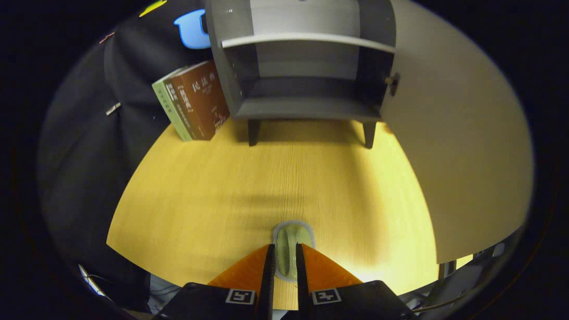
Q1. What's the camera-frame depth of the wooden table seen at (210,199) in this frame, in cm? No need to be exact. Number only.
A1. 28

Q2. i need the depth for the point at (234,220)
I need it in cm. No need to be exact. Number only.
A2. 26

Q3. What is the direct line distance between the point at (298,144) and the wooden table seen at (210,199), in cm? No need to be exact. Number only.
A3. 21

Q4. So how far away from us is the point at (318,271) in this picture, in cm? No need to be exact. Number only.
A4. 9

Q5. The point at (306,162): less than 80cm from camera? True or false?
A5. True

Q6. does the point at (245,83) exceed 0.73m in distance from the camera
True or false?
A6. False

